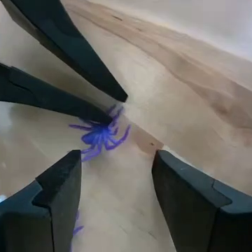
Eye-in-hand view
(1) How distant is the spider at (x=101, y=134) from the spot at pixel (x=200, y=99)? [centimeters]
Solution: 5.2 centimeters
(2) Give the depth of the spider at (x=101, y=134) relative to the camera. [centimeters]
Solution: 11.9 centimeters
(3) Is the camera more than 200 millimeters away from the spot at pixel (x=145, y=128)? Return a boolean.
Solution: false
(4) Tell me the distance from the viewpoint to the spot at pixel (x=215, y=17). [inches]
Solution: 4.8 inches
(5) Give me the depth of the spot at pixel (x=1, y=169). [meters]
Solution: 0.124 meters
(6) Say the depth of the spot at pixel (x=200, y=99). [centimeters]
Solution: 11.4 centimeters
